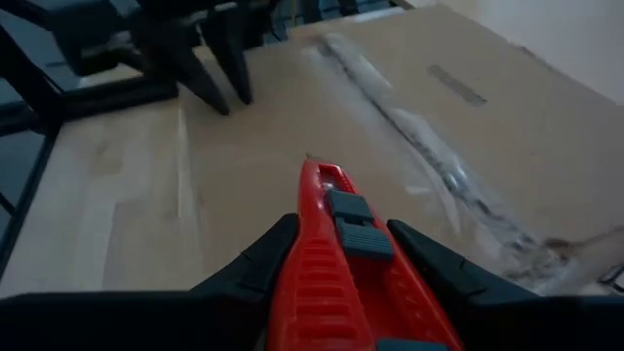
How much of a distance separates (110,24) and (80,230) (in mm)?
296

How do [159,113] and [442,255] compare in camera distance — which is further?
[159,113]

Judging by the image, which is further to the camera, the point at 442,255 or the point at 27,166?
the point at 27,166

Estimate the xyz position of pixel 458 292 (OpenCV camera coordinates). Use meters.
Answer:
(0.028, 0.022, 0.062)

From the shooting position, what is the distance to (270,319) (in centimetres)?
5.9

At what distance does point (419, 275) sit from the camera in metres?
0.077

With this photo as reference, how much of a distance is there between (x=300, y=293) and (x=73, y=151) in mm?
602

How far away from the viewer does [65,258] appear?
38.0 centimetres

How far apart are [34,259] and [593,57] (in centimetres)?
95.8

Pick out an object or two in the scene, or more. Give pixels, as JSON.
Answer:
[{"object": "clear tape strip", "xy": [419, 136]}]

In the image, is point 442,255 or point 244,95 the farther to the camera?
point 244,95

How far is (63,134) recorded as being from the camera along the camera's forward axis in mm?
546

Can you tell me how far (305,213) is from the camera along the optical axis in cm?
9.6

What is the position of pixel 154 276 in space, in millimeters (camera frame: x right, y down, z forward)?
(-180, 110, 355)

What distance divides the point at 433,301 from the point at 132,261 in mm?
391

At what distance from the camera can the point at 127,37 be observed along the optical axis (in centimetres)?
24.1

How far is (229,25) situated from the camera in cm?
27.2

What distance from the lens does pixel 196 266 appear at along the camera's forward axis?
0.360 metres
